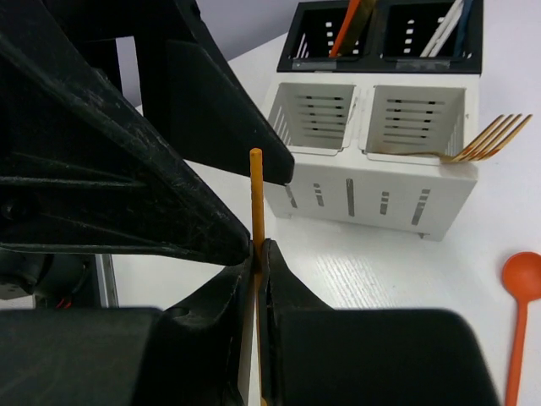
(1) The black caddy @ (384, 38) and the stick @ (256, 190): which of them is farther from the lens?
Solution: The black caddy.
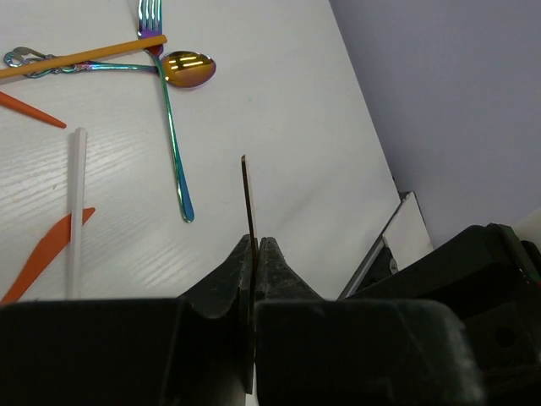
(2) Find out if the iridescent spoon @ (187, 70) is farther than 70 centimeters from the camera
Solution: Nope.
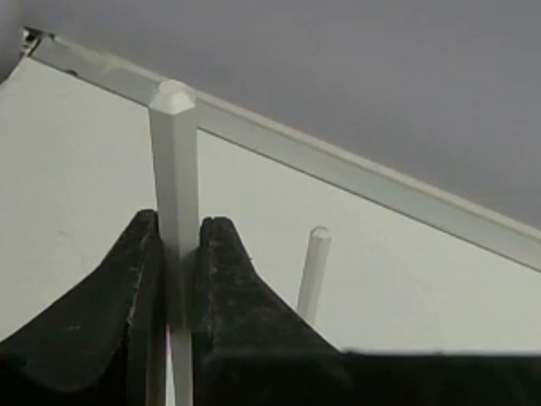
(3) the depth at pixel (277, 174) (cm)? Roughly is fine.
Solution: 50 centimeters.
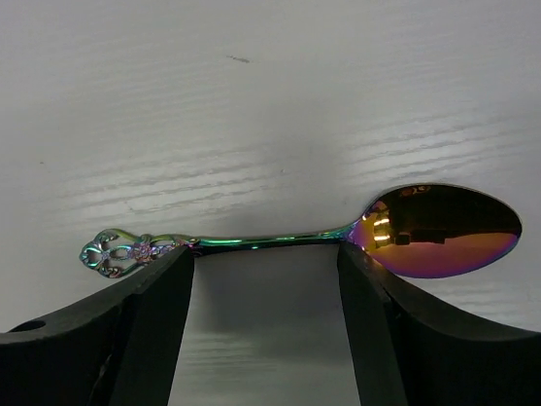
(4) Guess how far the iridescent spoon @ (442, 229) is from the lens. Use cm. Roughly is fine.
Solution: 14 centimeters.
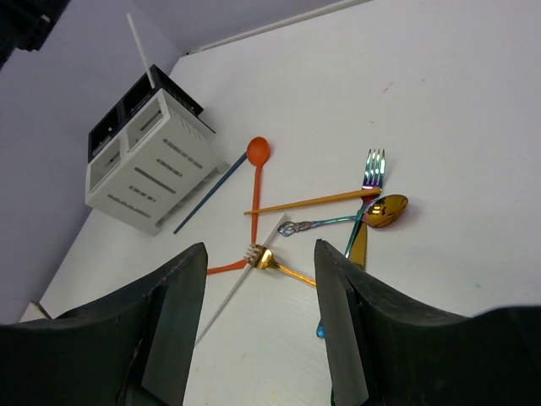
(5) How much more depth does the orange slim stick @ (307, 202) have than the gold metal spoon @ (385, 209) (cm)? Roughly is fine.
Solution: 8 centimeters.
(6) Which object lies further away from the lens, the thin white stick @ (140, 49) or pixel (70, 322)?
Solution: The thin white stick @ (140, 49).
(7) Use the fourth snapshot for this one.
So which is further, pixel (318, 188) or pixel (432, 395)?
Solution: Pixel (318, 188).
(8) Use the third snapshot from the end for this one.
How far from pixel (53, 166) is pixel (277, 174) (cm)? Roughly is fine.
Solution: 15 centimeters.
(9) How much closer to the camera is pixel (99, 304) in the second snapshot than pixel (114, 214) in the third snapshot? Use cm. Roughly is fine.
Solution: 43 centimeters.
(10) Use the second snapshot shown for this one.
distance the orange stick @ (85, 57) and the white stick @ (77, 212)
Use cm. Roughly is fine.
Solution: 12 centimeters.
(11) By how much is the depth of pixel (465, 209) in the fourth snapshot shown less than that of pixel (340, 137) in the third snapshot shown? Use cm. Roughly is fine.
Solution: 38 centimeters.
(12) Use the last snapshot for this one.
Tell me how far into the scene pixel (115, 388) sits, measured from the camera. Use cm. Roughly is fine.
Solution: 7 centimeters.
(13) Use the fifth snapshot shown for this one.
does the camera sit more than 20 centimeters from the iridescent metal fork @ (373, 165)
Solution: Yep.
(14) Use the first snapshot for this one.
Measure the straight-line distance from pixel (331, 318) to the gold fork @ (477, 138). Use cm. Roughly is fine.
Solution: 21 centimeters.
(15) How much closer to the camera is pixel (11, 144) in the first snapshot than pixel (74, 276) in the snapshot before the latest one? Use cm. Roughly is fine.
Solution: 7 centimeters.
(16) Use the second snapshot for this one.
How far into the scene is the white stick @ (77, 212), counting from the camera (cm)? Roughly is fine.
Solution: 23 centimeters.
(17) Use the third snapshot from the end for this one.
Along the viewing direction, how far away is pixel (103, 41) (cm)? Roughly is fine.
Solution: 52 centimeters.
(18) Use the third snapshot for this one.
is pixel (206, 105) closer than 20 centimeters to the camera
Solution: Nope.
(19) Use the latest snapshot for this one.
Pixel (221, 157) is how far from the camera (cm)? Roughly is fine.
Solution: 57 centimeters.
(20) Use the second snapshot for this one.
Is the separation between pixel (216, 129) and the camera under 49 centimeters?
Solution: Yep.
